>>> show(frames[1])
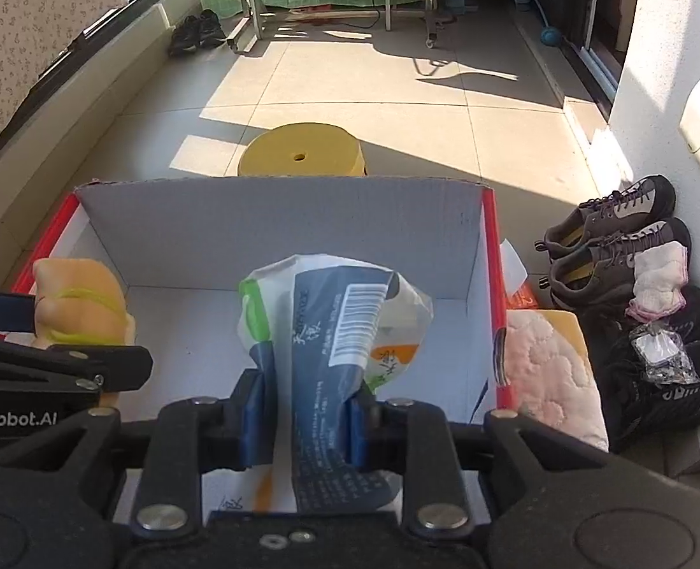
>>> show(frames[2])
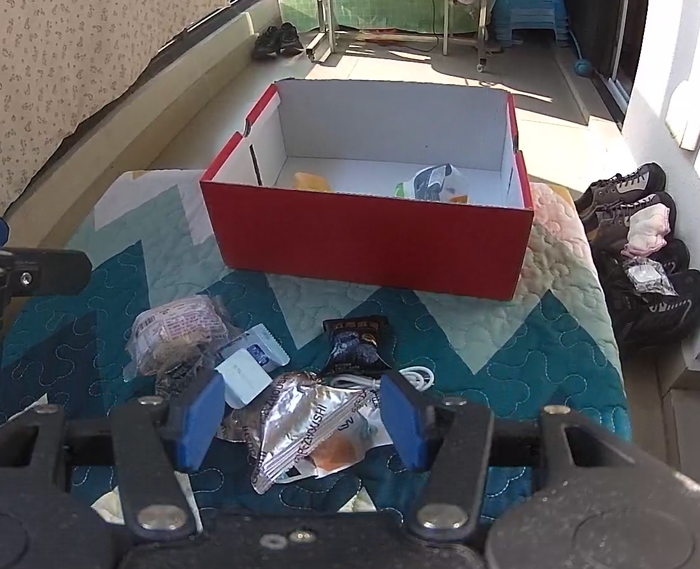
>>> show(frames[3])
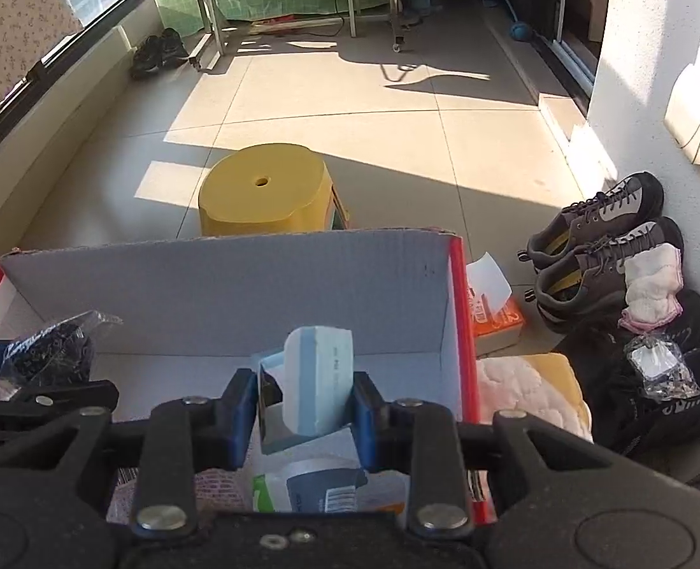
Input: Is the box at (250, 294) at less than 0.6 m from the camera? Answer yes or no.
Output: yes
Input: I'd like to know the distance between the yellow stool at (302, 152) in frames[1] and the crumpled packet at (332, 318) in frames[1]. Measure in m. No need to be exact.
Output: Around 0.68 m.
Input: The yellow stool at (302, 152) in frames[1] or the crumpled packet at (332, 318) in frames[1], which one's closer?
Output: Looks like the crumpled packet.
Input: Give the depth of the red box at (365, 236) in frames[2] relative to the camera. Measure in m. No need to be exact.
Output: 0.39 m or so.
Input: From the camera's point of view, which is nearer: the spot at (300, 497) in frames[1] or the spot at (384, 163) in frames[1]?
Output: The spot at (300, 497) in frames[1] is nearer.
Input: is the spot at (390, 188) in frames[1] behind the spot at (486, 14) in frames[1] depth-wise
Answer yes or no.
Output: no
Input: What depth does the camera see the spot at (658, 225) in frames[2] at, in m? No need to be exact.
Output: Somewhere near 0.74 m.
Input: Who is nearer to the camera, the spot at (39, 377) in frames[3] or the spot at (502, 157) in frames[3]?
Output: The closer one is the spot at (39, 377) in frames[3].
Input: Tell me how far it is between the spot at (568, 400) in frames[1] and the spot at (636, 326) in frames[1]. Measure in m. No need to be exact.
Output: About 0.38 m.
